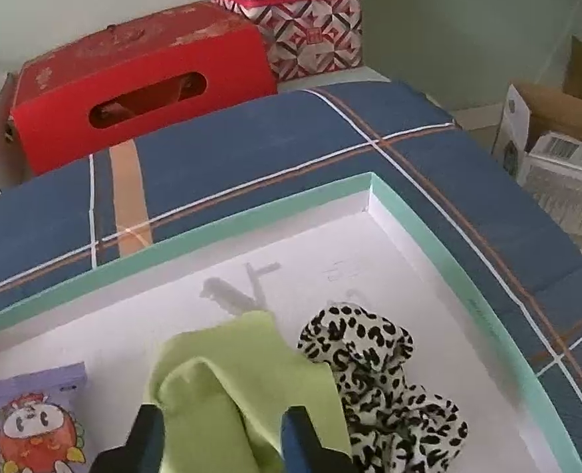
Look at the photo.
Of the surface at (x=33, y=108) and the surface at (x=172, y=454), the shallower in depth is the surface at (x=172, y=454).
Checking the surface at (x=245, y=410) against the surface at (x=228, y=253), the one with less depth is the surface at (x=245, y=410).
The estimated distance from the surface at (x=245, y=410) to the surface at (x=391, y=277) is 12.7 cm.
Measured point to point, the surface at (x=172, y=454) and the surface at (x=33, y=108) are 44.6 cm apart.
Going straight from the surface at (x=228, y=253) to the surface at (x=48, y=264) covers 14.1 cm.
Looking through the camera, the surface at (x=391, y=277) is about 23.8 cm away.
